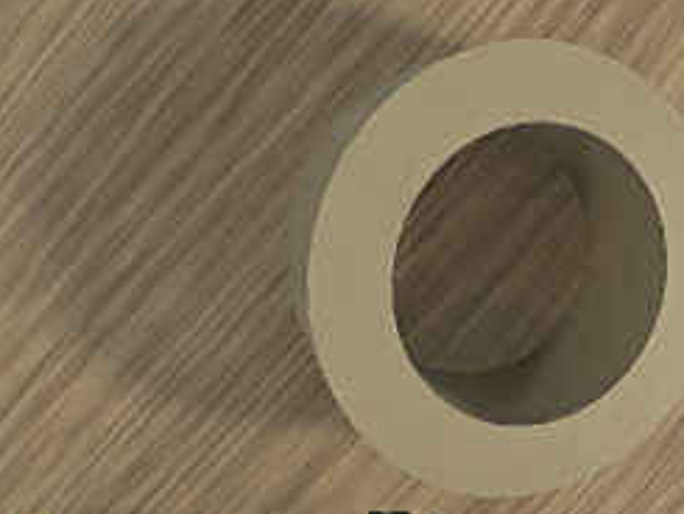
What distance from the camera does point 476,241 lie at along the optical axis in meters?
0.24

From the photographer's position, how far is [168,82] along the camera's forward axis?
21.4 cm

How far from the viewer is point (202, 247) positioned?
0.731 ft

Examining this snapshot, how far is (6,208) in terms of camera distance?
0.694 feet

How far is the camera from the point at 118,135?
0.703ft

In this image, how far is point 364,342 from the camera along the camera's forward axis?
18.5 centimetres

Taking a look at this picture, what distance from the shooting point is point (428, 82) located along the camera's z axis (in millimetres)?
178

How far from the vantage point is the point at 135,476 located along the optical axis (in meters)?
0.23
